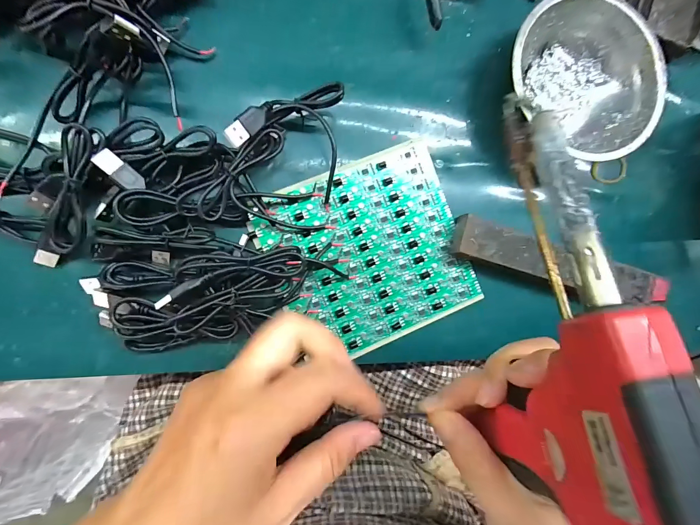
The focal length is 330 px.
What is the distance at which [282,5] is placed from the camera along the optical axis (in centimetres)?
25.5

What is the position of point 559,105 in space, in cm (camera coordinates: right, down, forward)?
(17.7, -13.3, 27.9)

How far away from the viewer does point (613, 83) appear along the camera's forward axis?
27.8 cm

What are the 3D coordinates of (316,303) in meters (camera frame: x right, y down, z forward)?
(-0.026, 0.032, 0.254)

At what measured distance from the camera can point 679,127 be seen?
0.313 m

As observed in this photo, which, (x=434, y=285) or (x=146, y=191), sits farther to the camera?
(x=434, y=285)

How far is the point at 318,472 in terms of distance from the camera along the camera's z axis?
15.1 centimetres

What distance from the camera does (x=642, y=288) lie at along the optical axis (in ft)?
0.902

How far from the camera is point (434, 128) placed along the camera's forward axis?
269 millimetres

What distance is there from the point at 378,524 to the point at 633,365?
0.240m

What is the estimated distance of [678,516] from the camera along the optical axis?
0.093 metres

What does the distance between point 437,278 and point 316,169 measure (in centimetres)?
13.0

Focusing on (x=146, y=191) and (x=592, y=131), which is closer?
(x=146, y=191)

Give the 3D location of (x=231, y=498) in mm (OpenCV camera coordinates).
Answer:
(-46, 92, 128)

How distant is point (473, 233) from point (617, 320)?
0.151 meters

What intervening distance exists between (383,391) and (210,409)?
0.227 m

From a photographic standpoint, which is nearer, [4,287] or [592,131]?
[4,287]

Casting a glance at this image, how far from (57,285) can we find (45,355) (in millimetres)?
48

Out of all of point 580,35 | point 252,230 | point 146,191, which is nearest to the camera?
point 146,191

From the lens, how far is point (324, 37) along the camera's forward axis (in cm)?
25.7

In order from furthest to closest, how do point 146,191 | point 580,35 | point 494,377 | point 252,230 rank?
point 580,35, point 252,230, point 146,191, point 494,377

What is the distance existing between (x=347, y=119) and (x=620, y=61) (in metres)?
0.232

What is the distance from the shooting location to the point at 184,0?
23.7 cm
